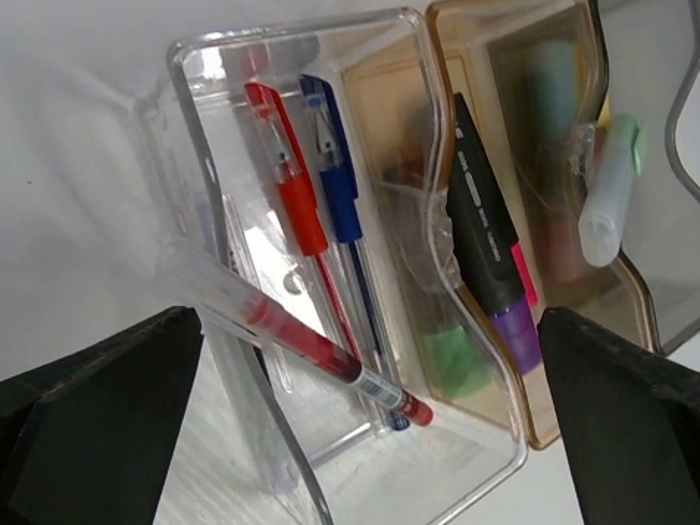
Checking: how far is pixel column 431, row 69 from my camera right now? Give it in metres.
0.176 m
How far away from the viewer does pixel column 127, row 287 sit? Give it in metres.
0.195 m
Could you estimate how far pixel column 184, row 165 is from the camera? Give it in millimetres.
200 mm
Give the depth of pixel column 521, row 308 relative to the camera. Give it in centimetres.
24.3 cm
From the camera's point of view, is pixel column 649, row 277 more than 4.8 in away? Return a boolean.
true
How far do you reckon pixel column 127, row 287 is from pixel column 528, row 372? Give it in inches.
6.4 in
